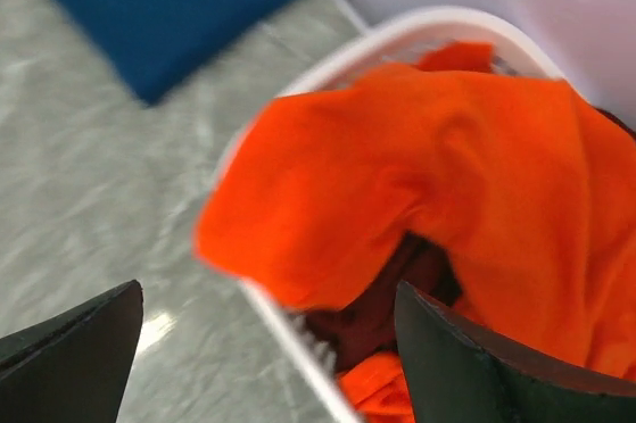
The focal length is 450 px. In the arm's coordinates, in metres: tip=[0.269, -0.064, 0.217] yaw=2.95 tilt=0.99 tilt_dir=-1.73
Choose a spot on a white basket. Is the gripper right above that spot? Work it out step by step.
White basket: pixel (401, 40)
Where the gripper would land: (282, 295)
Error right in the image ~ 0.075 m
Error up in the image ~ 0.166 m
Image right, in the arm's axes = (cos(yaw), sin(yaw)) = (cos(2.95), sin(2.95)) = (-0.982, 0.190)
Image up, in the arm's axes = (-sin(yaw), cos(yaw)) = (-0.190, -0.982)
Move = error right * image right + error up * image up = 0.075 * (-0.982, 0.190) + 0.166 * (-0.190, -0.982) = (-0.105, -0.149) m
Target = tip + move = (0.269, -0.064) + (-0.105, -0.149) = (0.164, -0.213) m
Length of the move = sqrt((-0.105)**2 + (-0.149)**2) = 0.182 m
Lined up (within 0.02 m)? 0.182 >= 0.02, so no
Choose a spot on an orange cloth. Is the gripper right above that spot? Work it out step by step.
Orange cloth: pixel (376, 387)
Where the gripper would land: (282, 295)
Error right in the image ~ 0.053 m
Error up in the image ~ -0.055 m
Image right, in the arm's axes = (cos(yaw), sin(yaw)) = (cos(2.95), sin(2.95)) = (-0.982, 0.190)
Image up, in the arm's axes = (-sin(yaw), cos(yaw)) = (-0.190, -0.982)
Move = error right * image right + error up * image up = 0.053 * (-0.982, 0.190) + (-0.055) * (-0.190, -0.982) = (-0.042, 0.064) m
Target = tip + move = (0.269, -0.064) + (-0.042, 0.064) = (0.227, 0.000) m
Length of the move = sqrt((-0.042)**2 + 0.064**2) = 0.077 m
Lined up (within 0.02 m)? 0.077 >= 0.02, so no
